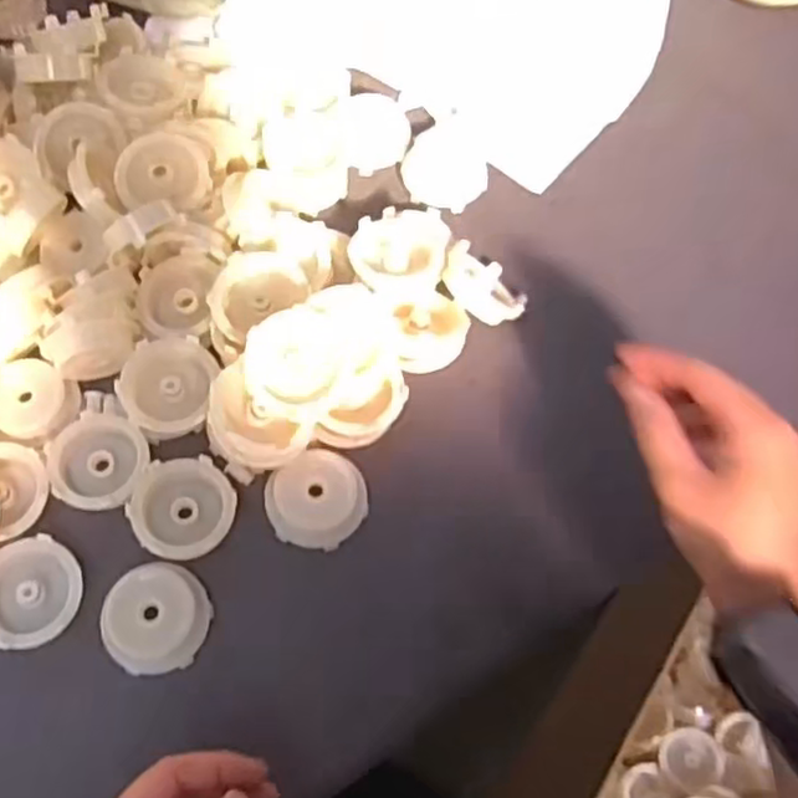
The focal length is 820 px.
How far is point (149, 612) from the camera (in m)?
0.40
